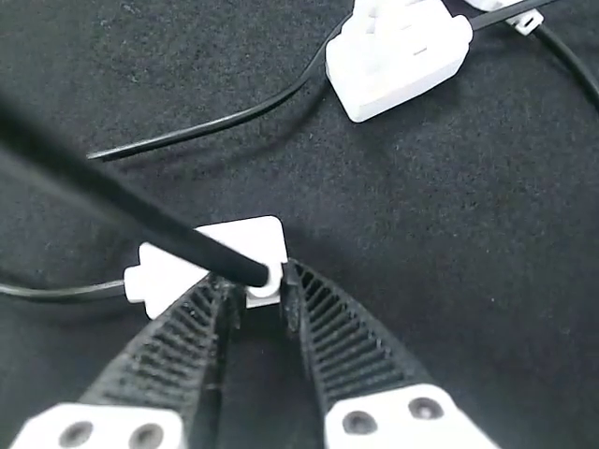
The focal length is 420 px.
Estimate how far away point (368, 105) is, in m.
0.16
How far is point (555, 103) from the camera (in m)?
0.17
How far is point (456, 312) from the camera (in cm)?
15.2
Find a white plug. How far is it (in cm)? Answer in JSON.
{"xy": [396, 49], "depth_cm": 14.7}
